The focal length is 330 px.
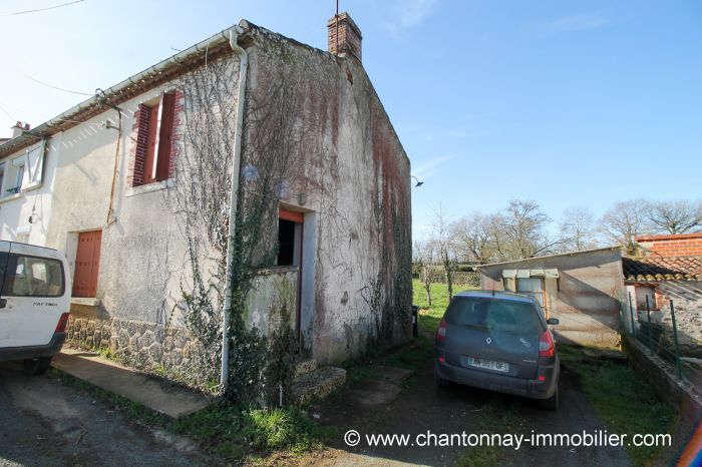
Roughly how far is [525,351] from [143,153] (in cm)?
765

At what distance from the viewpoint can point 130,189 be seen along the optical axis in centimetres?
629

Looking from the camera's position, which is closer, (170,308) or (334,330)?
(170,308)

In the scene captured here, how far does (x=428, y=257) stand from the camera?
74.8 feet

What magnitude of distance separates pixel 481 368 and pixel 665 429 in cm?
226

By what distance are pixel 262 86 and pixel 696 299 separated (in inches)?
514

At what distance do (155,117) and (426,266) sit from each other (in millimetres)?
16060

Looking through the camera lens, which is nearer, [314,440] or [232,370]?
[314,440]

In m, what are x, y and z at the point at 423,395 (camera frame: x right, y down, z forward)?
(1.21, 2.70, 5.41)

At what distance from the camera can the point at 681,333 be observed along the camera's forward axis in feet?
29.8

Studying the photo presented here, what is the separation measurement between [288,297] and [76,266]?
19.7 ft

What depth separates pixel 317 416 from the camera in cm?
445

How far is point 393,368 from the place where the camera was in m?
6.79

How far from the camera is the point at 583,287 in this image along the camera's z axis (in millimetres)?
11164

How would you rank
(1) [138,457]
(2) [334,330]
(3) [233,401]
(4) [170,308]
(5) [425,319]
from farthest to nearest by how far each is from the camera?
(5) [425,319] > (2) [334,330] > (4) [170,308] > (3) [233,401] > (1) [138,457]

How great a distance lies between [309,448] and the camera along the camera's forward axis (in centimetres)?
364

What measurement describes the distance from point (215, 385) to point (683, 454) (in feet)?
18.6

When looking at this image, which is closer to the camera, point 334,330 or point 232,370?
point 232,370

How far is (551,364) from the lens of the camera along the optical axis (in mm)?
4527

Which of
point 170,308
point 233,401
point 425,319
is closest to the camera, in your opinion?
point 233,401

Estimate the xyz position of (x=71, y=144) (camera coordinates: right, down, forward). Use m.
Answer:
(-7.16, -2.28, 8.34)

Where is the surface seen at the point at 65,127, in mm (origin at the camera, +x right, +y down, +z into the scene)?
(-7519, -2788, 8570)

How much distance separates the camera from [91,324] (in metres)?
6.60
